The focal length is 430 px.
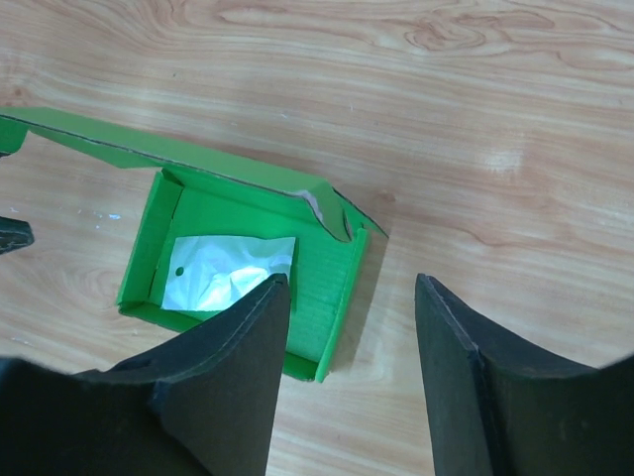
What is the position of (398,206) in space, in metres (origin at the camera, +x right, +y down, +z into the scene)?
(0.046, -0.018, 0.237)

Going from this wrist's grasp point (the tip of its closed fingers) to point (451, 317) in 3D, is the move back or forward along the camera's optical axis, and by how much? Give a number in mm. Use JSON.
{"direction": "back", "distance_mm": 51}

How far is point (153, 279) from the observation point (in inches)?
10.44

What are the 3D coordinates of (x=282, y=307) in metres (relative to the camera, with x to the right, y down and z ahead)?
(-0.011, 0.022, 0.139)

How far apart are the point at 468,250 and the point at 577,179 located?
0.223 feet

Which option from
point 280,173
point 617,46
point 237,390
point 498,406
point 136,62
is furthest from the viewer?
point 136,62

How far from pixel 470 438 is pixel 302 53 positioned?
24.4 centimetres

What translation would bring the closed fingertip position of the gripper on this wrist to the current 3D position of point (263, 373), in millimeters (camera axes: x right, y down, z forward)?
(-20, 17, -40)

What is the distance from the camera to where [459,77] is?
0.236 meters

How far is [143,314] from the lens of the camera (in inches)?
9.85

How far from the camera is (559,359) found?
0.242ft

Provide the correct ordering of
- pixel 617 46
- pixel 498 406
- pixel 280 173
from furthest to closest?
1. pixel 617 46
2. pixel 280 173
3. pixel 498 406

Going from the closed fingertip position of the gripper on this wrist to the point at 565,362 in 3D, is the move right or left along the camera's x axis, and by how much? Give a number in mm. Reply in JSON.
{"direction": "right", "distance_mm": 38}

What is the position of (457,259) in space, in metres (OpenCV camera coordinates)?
(0.076, 0.012, 0.225)

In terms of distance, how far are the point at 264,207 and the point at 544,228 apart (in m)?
0.156

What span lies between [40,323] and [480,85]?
31.2cm

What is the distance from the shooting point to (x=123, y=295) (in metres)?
0.246

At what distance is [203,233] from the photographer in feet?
0.869

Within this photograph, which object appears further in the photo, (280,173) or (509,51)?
(509,51)

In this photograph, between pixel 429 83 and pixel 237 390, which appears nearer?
pixel 237 390

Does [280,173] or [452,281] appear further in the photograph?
[452,281]

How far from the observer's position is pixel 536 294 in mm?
213

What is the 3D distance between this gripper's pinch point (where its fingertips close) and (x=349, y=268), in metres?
0.082

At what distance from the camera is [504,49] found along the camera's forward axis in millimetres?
231

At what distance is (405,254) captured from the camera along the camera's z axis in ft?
0.764

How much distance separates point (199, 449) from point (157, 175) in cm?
20.8

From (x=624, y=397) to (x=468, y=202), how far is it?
0.660 ft
